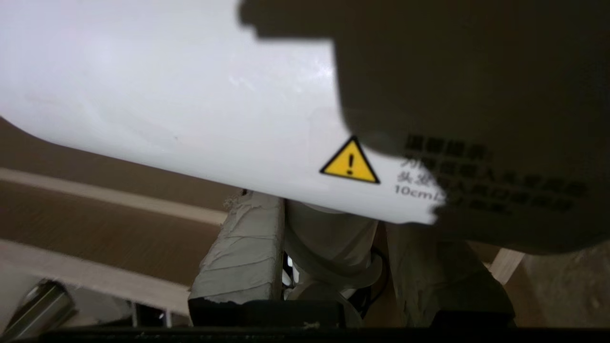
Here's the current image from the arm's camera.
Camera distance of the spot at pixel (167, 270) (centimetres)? 28.5
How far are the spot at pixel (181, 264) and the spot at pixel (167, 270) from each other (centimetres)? 1.3
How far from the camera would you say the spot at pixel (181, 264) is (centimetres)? 28.9
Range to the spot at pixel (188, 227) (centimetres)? 32.5
